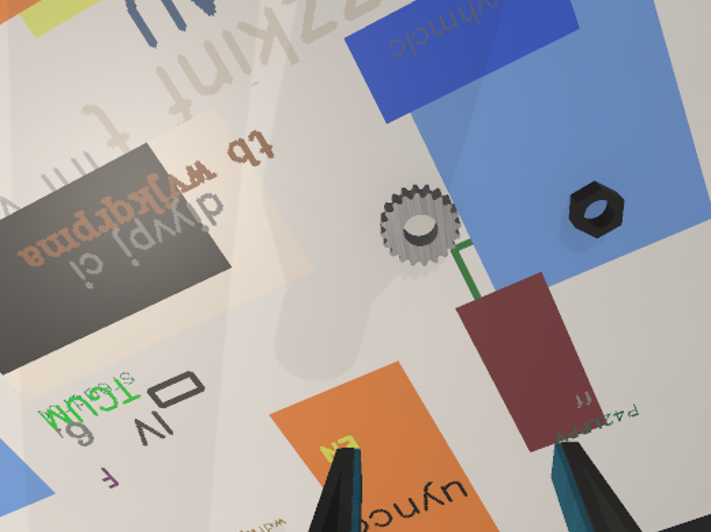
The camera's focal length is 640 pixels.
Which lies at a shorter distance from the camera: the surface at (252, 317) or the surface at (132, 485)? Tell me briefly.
The surface at (252, 317), I think.
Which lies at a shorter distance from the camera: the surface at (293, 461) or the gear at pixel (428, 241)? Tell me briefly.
The gear at pixel (428, 241), I think.
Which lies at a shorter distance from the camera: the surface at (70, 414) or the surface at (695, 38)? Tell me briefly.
The surface at (695, 38), I think.
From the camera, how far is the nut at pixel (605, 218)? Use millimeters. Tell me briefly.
Depth: 222 mm.
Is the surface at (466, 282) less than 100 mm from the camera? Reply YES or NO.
NO
